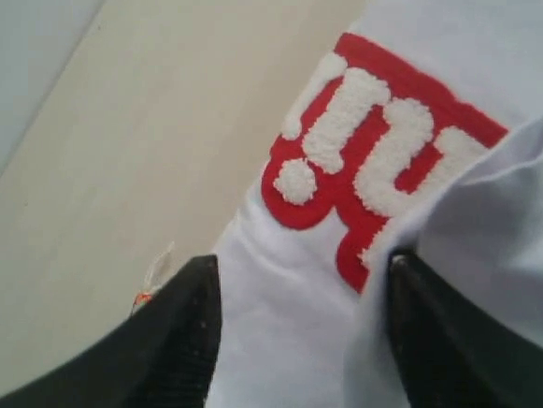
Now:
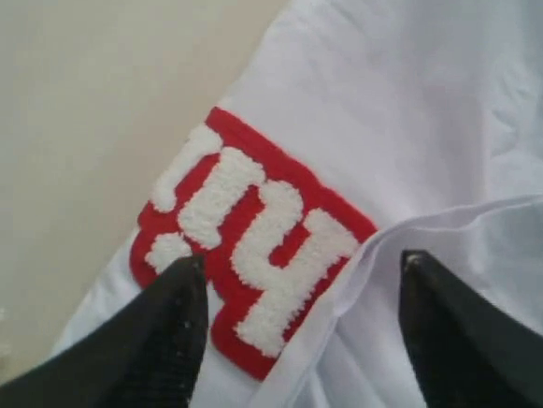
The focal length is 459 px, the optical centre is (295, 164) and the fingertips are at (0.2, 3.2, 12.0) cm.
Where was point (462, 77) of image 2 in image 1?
out of view
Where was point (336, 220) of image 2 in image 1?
[474, 138]
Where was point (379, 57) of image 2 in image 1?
out of view
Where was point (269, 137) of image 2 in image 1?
[397, 52]
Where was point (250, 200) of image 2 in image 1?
[374, 121]
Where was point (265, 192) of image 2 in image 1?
[391, 111]
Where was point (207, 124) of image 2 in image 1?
[335, 51]
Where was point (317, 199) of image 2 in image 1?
[450, 116]
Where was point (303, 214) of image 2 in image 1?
[433, 134]
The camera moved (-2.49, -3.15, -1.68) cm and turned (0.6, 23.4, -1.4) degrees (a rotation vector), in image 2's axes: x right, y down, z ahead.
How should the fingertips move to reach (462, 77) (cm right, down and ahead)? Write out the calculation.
Same point in image 1: out of view, so can't triangulate
Depth by eye ≈ 23.1 cm
Right of the camera = (x - centre x) · depth / focal length = (462 - 295) · 23.1 / 459 = 8.4 cm
Down from the camera = (y - centre y) · depth / focal length = (77 - 164) · 23.1 / 459 = -4.4 cm
Offset = (right, down, depth) - fingertips = (8.4, -4.4, 23.1) - (0.2, 3.2, 12.0) = (8.2, -7.6, 11.1) cm
Would closing now pinch that exact spot? no
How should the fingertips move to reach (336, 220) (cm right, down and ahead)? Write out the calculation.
Same point in image 1: (474, 138)
Lens distortion: small
Without the rotation = (474, 138) rotated by (-0.6, -23.4, 1.4) degrees = (279, 146)
Disparity in y = 146 - 220 = -74 px
Pixels from centre = 146 - 164 = -18 px
Depth = (focal length · move down - pixels from centre · move ahead) / disparity = (459 · (-3.15) - (-18) · (-1.68)) / (-74) = (-1445.85 - 30.24) / (-74) = -1476.09 / (-74) = 19.9 cm
Right of the camera = (x - centre x) · depth / focal length = (336 - 295) · 19.9 / 459 = 1.8 cm
Down from the camera = (y - centre y) · depth / focal length = (220 - 164) · 19.9 / 459 = 2.4 cm
Offset = (right, down, depth) - fingertips = (1.8, 2.4, 19.9) - (0.2, 3.2, 12.0) = (1.6, -0.8, 7.9) cm
Would closing now pinch that exact spot? no
